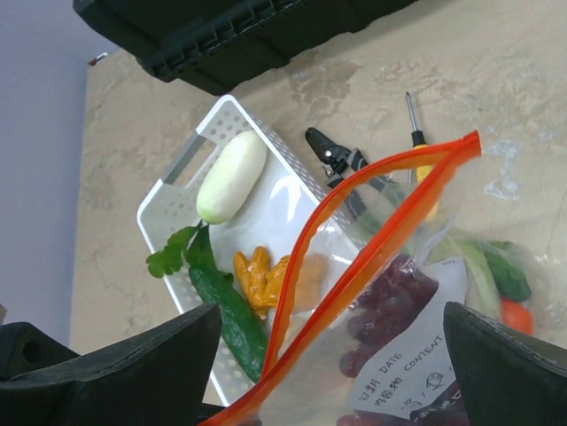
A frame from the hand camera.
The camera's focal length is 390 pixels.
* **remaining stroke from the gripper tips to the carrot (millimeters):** 92
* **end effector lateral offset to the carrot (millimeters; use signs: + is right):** +153
